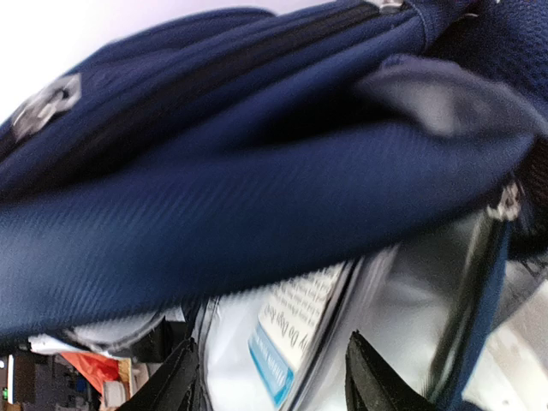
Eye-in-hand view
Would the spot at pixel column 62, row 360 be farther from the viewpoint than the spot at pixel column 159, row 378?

Yes.

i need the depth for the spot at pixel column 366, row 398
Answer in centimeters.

Approximately 7 centimetres.

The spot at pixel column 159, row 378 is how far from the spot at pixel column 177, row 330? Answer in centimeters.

Approximately 39 centimetres.

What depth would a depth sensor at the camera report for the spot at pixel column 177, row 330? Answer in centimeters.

Approximately 41 centimetres.

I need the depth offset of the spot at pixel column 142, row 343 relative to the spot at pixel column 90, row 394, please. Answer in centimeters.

Approximately -181 centimetres.

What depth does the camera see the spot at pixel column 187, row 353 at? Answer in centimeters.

Approximately 8 centimetres.

